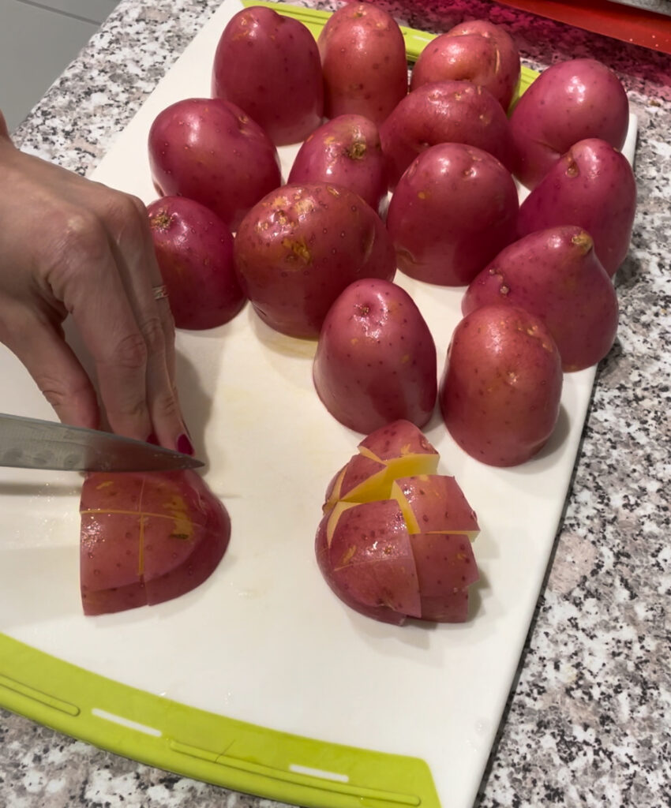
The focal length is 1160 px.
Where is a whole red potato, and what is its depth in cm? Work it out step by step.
Pixel: (501, 384)
Endpoints: (500, 465), (503, 304)
Size in the image = √((503 − 500)² + (465 − 304)²) = 161 px
Real size ≈ 6.2 cm
Distance from the camera = focal length × real size / size in the image = 1160 × 6.2 / 161 = 44.7 cm
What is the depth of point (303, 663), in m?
0.415
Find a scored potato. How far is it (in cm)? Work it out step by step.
Pixel: (398, 533)
Endpoints: (376, 430), (415, 617)
Size in the image = √((415 − 376)² + (617 − 430)²) = 191 px
Real size ≈ 6.8 cm
Distance from the camera = focal length × real size / size in the image = 1160 × 6.8 / 191 = 41.3 cm
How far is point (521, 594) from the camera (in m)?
0.430
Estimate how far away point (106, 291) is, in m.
0.395
